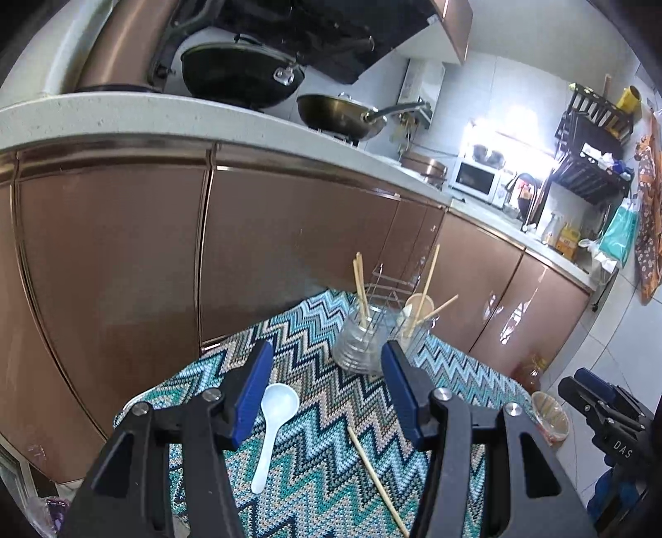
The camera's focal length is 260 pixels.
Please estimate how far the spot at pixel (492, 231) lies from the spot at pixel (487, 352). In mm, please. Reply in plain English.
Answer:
A string stretched from the spot at pixel (492, 231) to the spot at pixel (487, 352) would measure 623 millimetres.
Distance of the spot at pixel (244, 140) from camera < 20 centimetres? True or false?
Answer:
False
